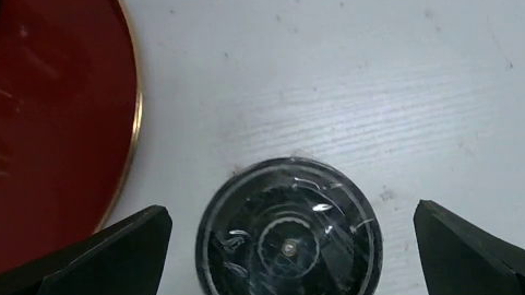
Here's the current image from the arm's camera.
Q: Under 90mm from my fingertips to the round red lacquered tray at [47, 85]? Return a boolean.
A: false
